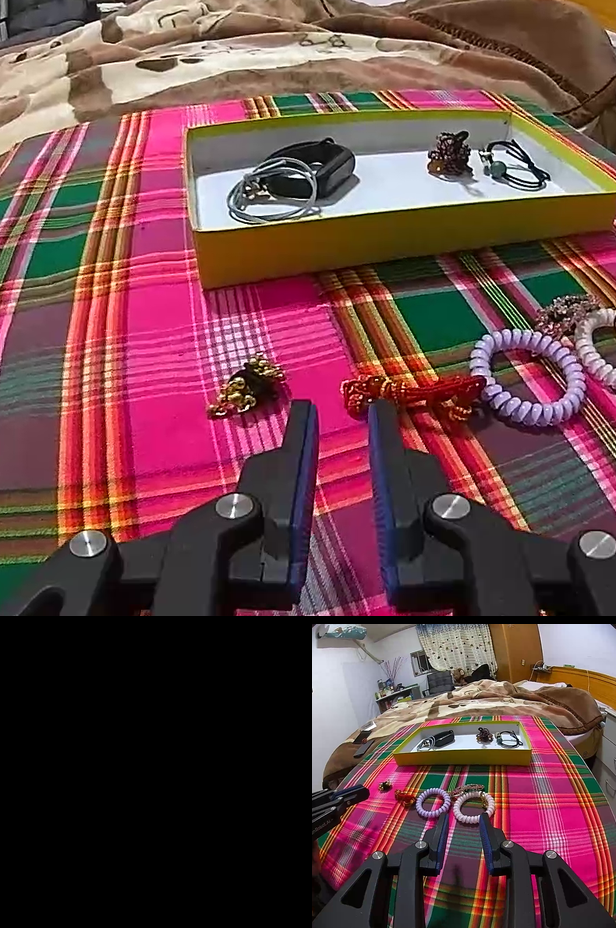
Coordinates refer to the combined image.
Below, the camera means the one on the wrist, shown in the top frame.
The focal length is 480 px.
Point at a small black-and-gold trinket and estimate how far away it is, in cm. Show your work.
Pixel: (246, 384)
Endpoints: (217, 418), (279, 366)
Size in the image = √((279 - 217)² + (418 - 366)²) = 81 px
Physical size ≈ 3.2 cm
Depth = focal length × physical size / size in the image = 480 × 3.2 / 81 = 19.0 cm
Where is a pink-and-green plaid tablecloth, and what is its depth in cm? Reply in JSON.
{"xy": [59, 336], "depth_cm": 20.0}
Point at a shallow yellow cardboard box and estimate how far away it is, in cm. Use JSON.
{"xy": [400, 250], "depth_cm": 25.8}
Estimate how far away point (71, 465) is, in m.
0.151
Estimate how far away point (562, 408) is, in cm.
17.9
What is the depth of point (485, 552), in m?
0.066
